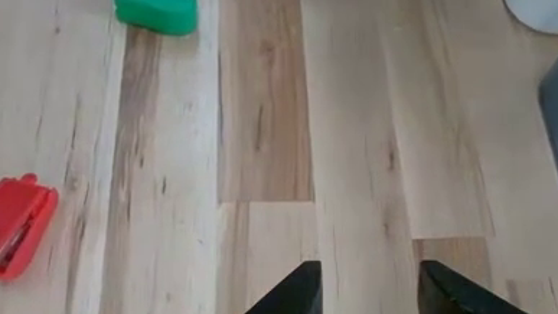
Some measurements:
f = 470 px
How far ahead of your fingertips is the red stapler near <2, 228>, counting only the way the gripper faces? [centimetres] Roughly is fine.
Something like 5 cm.
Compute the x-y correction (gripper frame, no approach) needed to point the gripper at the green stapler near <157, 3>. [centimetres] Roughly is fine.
Move the gripper 9 cm left and 7 cm up.
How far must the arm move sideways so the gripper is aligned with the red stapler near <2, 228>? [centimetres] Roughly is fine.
For the red stapler near <2, 228>: 13 cm left.
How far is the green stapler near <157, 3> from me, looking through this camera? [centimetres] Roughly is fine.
Somewhere near 22 cm.
